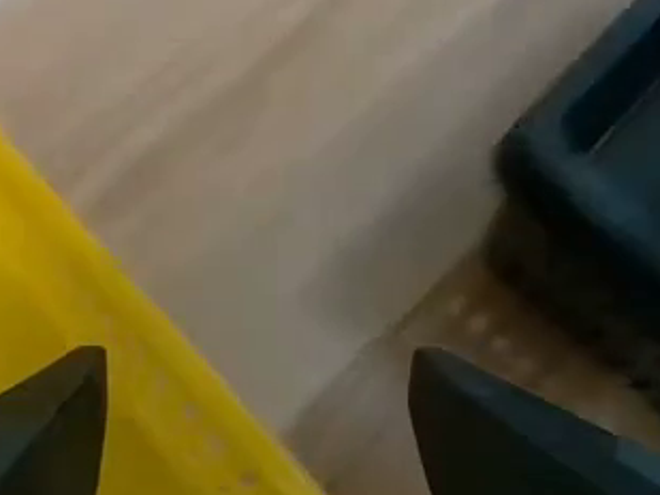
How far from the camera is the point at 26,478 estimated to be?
0.064 meters

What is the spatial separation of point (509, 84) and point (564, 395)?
8.3cm

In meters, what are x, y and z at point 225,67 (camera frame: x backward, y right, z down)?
(-0.185, -0.028, -0.048)

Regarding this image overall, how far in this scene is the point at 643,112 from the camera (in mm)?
195

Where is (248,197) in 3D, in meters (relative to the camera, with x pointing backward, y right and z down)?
(-0.175, -0.021, -0.013)

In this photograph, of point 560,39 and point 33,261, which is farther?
point 560,39

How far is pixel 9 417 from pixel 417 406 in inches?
2.28

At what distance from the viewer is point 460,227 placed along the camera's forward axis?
184mm

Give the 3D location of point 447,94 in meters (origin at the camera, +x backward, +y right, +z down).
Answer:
(-0.194, 0.030, -0.041)

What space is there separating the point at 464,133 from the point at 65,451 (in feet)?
0.468

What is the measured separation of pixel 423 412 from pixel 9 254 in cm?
10.5

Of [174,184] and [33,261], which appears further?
[174,184]

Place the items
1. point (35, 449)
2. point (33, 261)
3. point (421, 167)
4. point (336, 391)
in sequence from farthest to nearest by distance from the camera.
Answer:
point (421, 167)
point (336, 391)
point (33, 261)
point (35, 449)

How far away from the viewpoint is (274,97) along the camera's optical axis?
185 mm

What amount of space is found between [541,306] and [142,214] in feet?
0.331

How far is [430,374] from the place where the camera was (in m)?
0.100

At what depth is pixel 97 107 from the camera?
175 mm

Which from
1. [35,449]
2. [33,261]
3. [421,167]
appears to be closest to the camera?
[35,449]

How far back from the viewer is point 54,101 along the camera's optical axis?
173 mm

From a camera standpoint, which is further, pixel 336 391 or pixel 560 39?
pixel 560 39

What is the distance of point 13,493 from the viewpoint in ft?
0.198

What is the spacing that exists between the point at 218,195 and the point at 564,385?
0.096 meters

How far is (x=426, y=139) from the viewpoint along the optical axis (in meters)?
0.189
